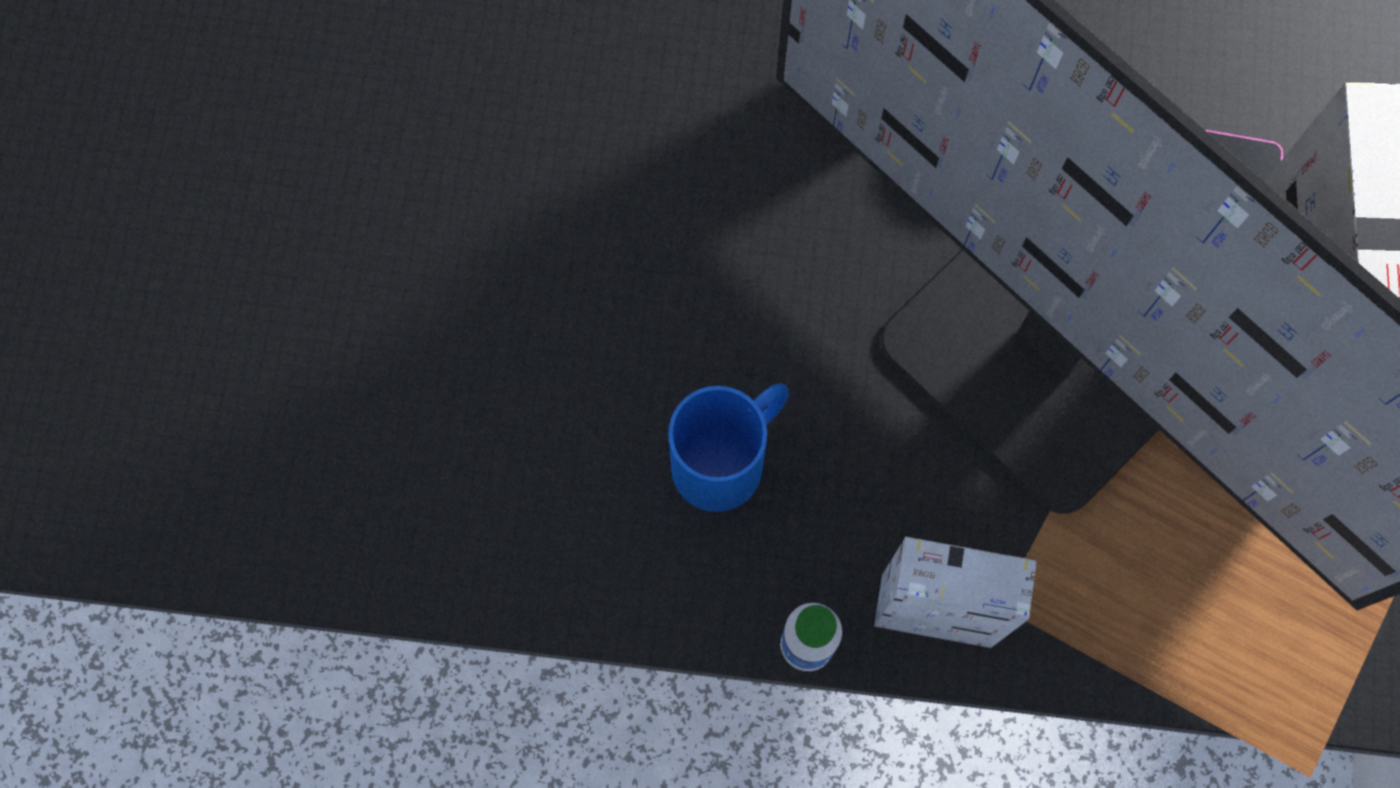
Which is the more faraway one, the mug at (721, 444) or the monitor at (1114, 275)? mug
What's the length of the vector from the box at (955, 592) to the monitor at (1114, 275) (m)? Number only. 0.25
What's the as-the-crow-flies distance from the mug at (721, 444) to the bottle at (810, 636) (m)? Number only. 0.21
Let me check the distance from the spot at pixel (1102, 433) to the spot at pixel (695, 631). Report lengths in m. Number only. 0.37
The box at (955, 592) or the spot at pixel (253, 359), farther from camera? spot at pixel (253, 359)
